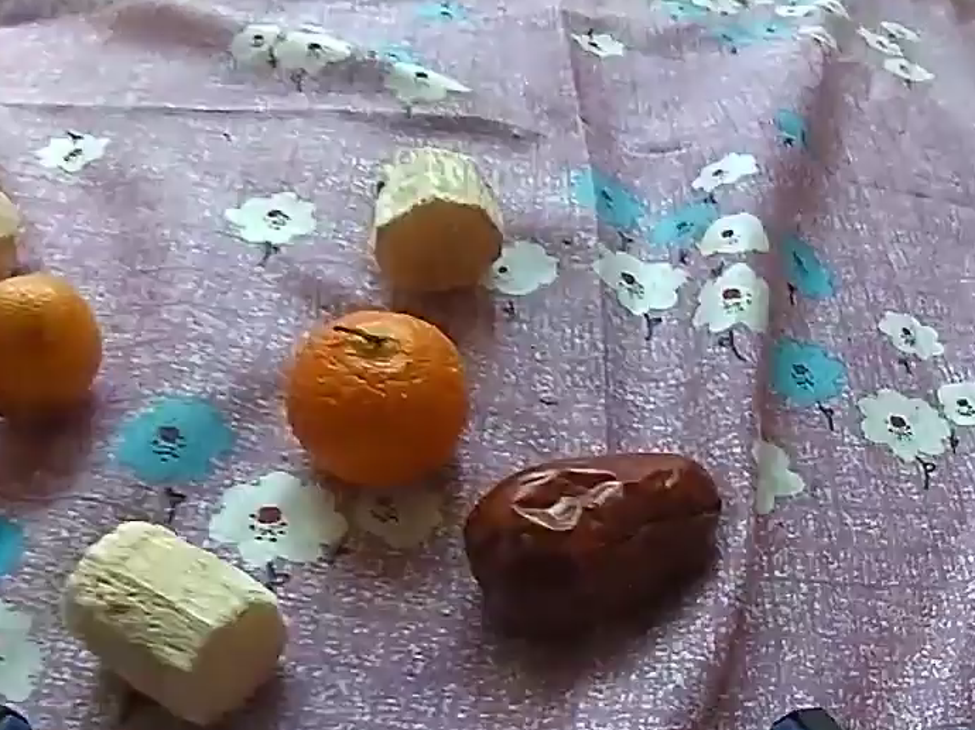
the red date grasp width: 3 centimeters
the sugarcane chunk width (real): 4 centimeters
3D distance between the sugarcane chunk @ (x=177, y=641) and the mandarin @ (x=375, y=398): 6 centimeters
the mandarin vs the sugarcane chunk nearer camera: The sugarcane chunk
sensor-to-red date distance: 14 centimeters
